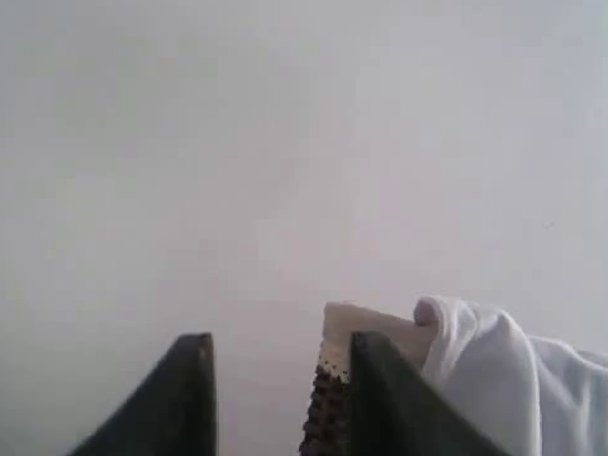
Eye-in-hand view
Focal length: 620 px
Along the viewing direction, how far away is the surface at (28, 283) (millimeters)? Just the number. 631
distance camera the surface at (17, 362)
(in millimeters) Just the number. 625
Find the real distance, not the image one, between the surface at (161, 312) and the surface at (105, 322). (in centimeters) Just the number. 5.8
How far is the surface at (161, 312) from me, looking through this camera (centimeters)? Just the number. 66.4
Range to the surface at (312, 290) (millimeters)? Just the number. 707
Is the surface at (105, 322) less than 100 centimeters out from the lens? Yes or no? yes
